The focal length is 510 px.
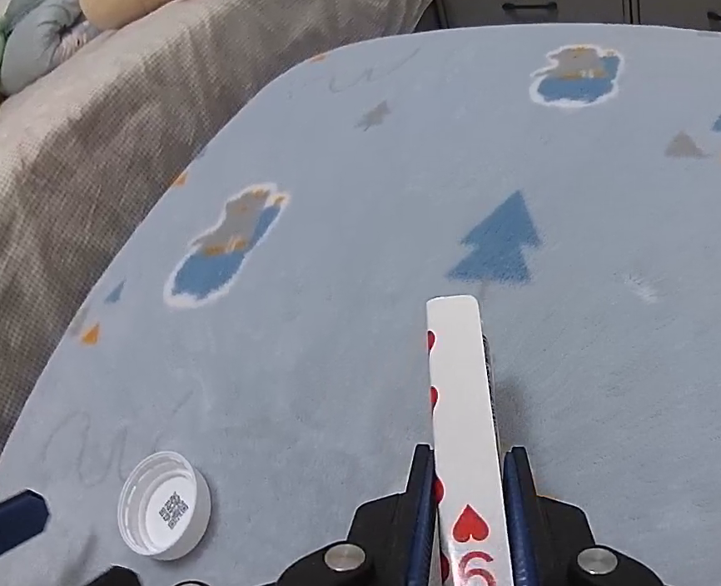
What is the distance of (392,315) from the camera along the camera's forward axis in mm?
197

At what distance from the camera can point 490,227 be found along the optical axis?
210 millimetres

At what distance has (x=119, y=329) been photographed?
0.858 feet

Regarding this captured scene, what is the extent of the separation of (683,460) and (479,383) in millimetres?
70

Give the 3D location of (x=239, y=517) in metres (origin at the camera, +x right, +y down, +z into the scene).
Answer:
(-0.045, 0.076, 0.163)

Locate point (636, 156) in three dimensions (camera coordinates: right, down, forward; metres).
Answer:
(0.127, -0.068, 0.211)

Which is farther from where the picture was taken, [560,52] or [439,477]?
[560,52]

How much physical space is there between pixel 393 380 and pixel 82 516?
155mm

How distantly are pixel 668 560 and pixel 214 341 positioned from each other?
7.69 inches

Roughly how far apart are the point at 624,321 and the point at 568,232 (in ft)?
0.16

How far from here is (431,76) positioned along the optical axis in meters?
0.33

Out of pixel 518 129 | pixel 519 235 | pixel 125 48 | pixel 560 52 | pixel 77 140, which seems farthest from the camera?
pixel 125 48

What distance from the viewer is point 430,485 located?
0.10m

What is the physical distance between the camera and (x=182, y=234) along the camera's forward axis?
0.30 meters

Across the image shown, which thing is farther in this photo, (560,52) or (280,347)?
(560,52)

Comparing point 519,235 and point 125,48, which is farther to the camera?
point 125,48

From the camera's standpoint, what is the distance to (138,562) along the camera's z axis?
0.17 meters

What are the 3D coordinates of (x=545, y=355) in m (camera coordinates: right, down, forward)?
(0.061, 0.020, 0.161)

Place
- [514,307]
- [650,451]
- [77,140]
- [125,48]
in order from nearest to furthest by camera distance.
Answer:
[650,451]
[514,307]
[77,140]
[125,48]

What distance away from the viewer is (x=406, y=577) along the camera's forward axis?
0.07 metres

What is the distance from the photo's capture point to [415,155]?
0.27 metres

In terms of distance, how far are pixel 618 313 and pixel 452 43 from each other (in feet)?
0.94

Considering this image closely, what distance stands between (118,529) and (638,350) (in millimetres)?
210
